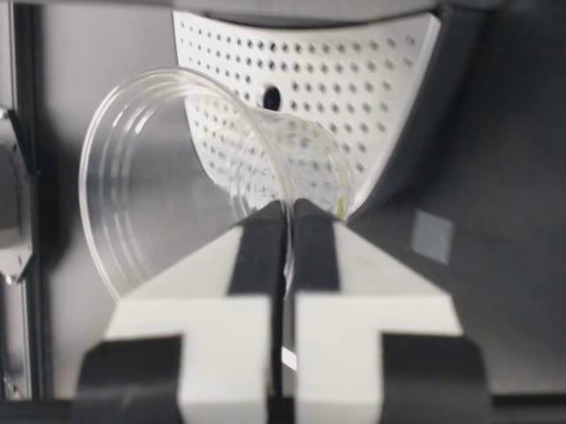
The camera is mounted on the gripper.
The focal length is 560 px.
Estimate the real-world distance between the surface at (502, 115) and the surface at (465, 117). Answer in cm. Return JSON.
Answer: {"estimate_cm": 1.7}
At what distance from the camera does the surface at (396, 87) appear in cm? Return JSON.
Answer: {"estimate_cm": 23.1}
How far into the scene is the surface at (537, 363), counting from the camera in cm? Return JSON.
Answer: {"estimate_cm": 23.0}
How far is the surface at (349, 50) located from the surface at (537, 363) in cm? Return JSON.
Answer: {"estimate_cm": 15.3}
